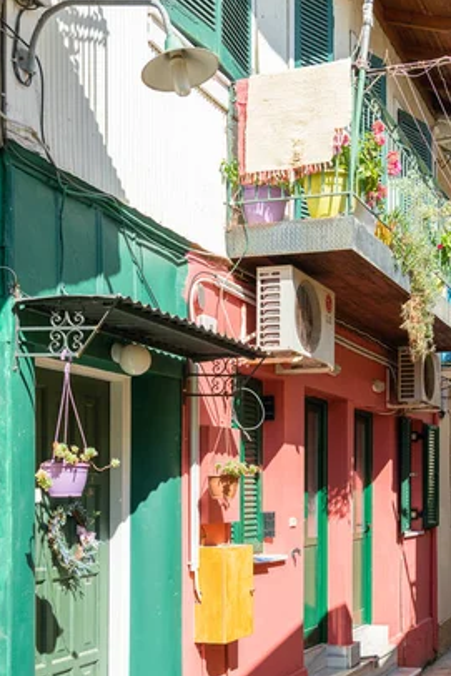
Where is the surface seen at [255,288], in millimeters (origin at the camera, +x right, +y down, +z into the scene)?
(221, -361, 7922)

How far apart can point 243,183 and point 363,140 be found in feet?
3.09

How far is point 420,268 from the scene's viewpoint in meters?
8.83

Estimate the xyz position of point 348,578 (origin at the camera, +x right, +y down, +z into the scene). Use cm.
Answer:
(118, 230, 1014)

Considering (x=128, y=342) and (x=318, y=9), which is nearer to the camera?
(x=128, y=342)

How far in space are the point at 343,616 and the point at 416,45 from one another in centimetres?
643

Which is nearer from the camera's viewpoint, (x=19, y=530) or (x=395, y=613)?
(x=19, y=530)

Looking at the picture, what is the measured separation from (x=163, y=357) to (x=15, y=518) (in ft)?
6.01

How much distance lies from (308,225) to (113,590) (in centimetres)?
281

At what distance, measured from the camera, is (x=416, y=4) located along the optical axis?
1112cm

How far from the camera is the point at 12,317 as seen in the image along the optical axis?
481cm

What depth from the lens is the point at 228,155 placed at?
757cm

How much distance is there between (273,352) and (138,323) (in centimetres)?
228

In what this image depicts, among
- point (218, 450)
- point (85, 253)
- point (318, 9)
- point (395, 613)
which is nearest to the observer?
point (85, 253)

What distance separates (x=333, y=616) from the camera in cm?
980

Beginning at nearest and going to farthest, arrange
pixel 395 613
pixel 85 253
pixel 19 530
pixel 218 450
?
pixel 19 530
pixel 85 253
pixel 218 450
pixel 395 613

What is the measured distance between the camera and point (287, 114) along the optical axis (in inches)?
291

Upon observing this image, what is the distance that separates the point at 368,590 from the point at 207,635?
5212 mm

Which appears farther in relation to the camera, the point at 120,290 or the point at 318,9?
the point at 318,9

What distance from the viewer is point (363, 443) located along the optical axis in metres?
11.5

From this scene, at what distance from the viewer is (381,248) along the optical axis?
7.98 metres

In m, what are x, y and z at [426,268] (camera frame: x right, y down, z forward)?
(1.68, -0.57, 8.92)

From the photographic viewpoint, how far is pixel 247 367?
25.0 feet
